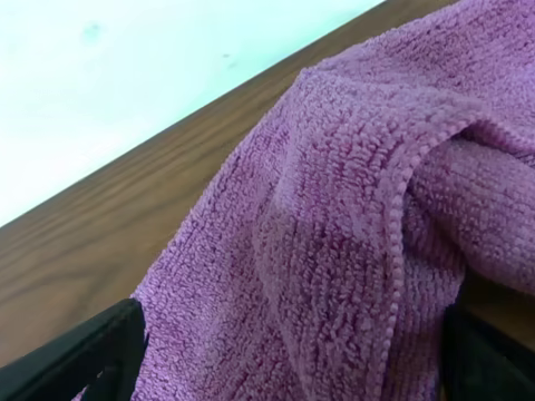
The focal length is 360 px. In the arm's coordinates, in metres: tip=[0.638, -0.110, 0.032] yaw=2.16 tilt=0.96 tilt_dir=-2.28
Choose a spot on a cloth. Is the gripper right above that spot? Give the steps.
Cloth: pixel (441, 159)
Going straight down, the gripper lands at: (324, 344)
Error right in the picture ~ 0.044 m
Error up in the picture ~ 0.035 m
Picture right, in the arm's axes = (cos(yaw), sin(yaw)) = (cos(2.16), sin(2.16)) = (-0.556, 0.831)
Picture up, in the arm's axes = (-sin(yaw), cos(yaw)) = (-0.831, -0.556)
Move = error right * picture right + error up * picture up = 0.044 * (-0.556, 0.831) + 0.035 * (-0.831, -0.556) = (-0.054, 0.017) m
Goal = tip + move = (0.638, -0.110) + (-0.054, 0.017) = (0.584, -0.093) m
Length of the move = sqrt((-0.054)**2 + 0.017**2) = 0.057 m
Lined up (within 0.02 m)? 0.057 >= 0.02, so no
